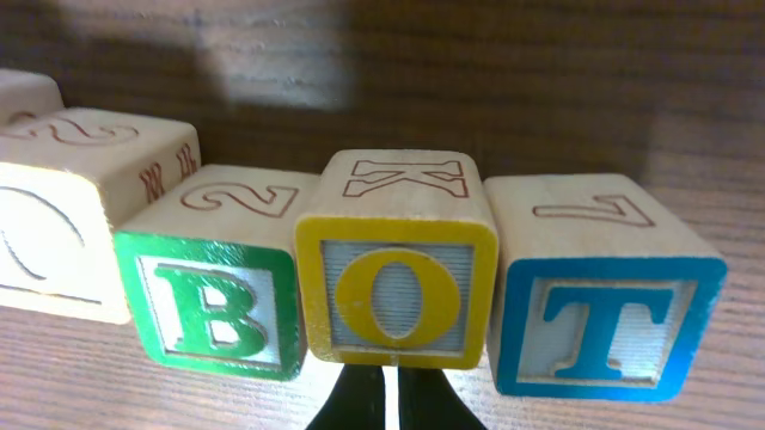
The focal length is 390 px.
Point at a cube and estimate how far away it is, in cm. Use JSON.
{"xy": [91, 161], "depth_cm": 6.0}
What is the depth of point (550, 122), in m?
0.076
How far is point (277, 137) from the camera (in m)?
0.083
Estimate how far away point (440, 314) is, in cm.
6.0
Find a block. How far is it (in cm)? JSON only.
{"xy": [610, 282], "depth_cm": 5.6}
